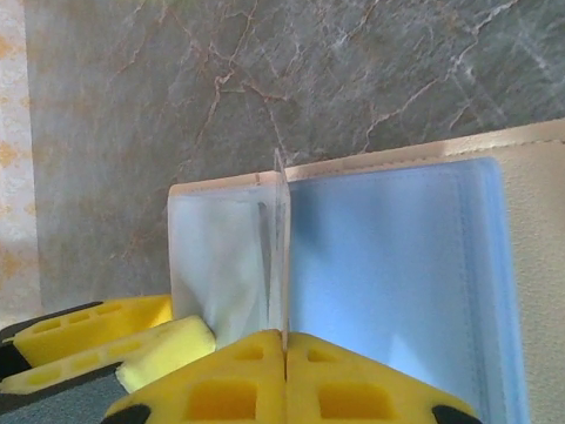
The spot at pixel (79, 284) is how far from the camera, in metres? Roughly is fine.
0.37 metres
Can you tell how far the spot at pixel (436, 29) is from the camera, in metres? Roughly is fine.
0.10 metres
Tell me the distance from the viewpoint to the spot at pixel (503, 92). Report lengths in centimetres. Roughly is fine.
9 centimetres
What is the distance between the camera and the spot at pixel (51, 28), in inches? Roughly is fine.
16 inches
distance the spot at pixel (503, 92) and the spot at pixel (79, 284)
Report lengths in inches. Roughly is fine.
14 inches
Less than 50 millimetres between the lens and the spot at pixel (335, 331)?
no
